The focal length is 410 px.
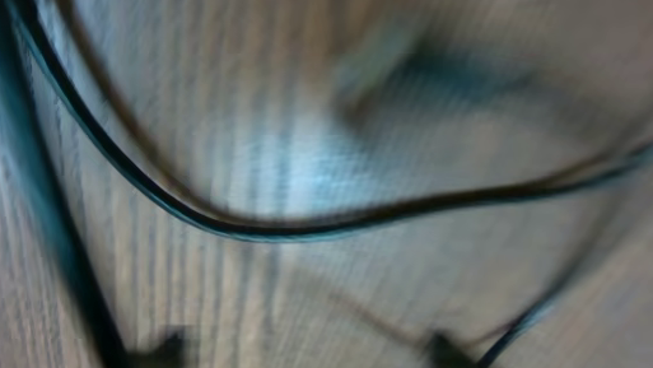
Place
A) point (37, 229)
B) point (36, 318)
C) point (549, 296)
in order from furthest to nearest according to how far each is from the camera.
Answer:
1. point (549, 296)
2. point (36, 318)
3. point (37, 229)

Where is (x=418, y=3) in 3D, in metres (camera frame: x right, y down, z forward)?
(0.025, -0.050, 0.117)

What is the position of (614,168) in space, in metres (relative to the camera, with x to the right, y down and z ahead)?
(0.107, -0.006, 0.156)

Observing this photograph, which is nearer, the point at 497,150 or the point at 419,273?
the point at 497,150

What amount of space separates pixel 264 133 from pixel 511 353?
6.16 inches

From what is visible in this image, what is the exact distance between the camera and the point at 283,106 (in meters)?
0.126

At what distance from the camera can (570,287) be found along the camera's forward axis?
0.178 m

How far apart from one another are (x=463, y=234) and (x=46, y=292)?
158mm

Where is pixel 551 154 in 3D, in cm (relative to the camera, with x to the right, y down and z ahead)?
(8.0, -1.0, 14.9)

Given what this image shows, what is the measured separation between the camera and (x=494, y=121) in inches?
5.48

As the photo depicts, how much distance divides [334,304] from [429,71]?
0.098 m

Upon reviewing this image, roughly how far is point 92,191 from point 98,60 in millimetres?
42

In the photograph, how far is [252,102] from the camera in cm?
12.4

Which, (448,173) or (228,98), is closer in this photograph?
(228,98)

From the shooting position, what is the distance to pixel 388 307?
0.574ft

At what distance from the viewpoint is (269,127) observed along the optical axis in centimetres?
13.0

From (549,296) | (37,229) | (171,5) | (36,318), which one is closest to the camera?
(171,5)

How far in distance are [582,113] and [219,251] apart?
5.28 inches

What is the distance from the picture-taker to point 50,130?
0.120 metres

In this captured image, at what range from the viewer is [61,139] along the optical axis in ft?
0.397

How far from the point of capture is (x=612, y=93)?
0.140 meters

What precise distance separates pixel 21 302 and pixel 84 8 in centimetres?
11.0

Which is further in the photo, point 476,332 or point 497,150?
point 476,332
